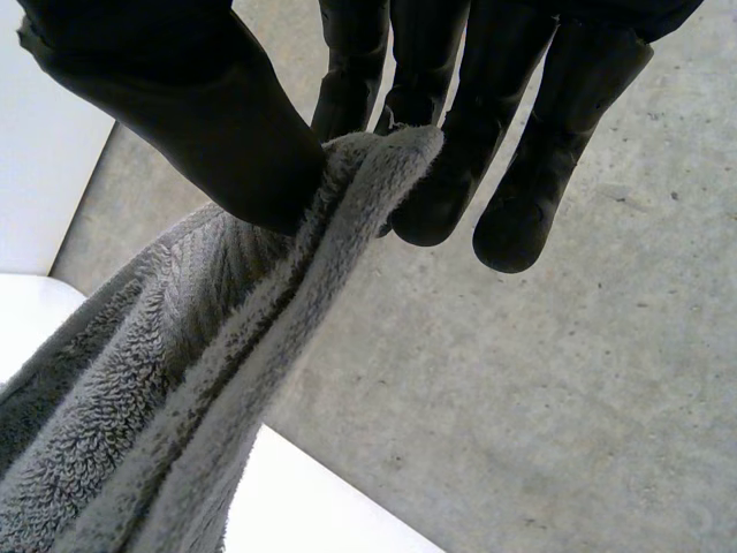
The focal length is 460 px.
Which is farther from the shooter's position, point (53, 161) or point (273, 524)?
point (53, 161)

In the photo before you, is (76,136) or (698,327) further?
(76,136)

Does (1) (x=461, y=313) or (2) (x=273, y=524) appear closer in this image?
(2) (x=273, y=524)

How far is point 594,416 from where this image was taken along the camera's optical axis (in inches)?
24.27

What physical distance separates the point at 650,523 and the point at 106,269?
99.3cm

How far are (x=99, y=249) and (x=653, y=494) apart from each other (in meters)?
1.015

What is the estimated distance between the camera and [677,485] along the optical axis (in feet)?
1.910

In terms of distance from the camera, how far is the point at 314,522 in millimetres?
595

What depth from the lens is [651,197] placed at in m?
0.610

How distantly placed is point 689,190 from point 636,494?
0.410m

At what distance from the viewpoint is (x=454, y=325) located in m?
0.681

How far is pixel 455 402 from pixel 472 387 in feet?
0.113

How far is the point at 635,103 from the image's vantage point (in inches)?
24.53

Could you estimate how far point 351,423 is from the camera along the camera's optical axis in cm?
71.9

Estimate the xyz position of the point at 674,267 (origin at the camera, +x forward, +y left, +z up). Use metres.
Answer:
(0.596, -0.411, 0.006)

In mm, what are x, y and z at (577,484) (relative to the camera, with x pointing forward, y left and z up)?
(618, -293, -291)

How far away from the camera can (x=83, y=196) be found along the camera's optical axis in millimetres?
913

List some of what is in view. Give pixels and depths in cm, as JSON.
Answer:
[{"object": "paler wall", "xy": [599, 381], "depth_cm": 61.7}]
